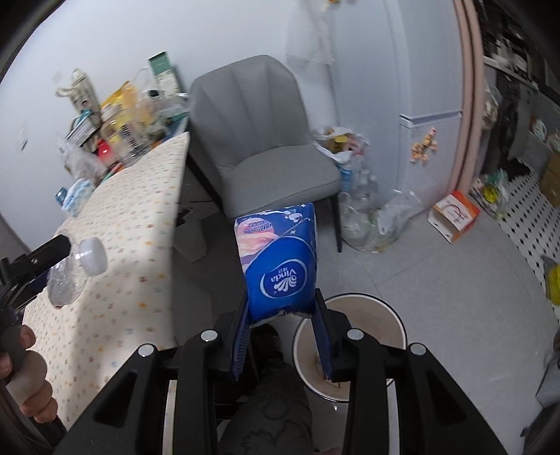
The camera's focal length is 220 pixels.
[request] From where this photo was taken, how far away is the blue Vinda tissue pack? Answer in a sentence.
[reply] The camera sees the blue Vinda tissue pack at a depth of 11.2 cm.
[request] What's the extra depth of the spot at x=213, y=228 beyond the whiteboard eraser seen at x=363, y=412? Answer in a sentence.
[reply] There isn't a whiteboard eraser in this view.
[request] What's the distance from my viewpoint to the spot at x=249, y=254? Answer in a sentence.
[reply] In camera coordinates, the spot at x=249, y=254 has a depth of 12.0 cm.
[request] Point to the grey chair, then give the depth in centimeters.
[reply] x=259, y=133, 89.5 cm
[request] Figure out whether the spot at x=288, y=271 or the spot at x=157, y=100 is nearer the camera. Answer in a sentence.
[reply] Measured from the camera, the closer of the spot at x=157, y=100 and the spot at x=288, y=271 is the spot at x=288, y=271.
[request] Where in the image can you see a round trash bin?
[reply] x=395, y=315
